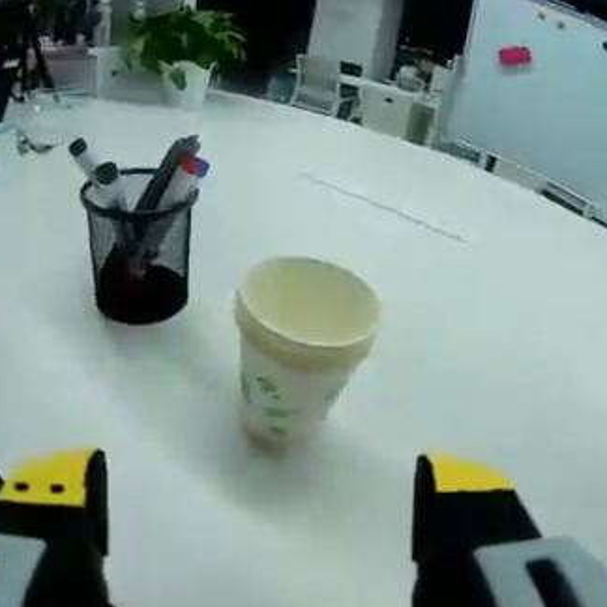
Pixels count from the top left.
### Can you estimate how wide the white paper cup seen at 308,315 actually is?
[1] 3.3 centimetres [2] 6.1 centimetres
[2]

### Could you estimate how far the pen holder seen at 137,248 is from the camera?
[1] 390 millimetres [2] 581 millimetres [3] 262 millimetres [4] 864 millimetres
[3]

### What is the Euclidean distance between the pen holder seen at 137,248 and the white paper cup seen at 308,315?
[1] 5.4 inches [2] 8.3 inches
[1]

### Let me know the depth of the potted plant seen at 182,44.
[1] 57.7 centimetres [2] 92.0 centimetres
[2]

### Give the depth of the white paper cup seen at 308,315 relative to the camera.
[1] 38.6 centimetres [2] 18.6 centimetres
[2]

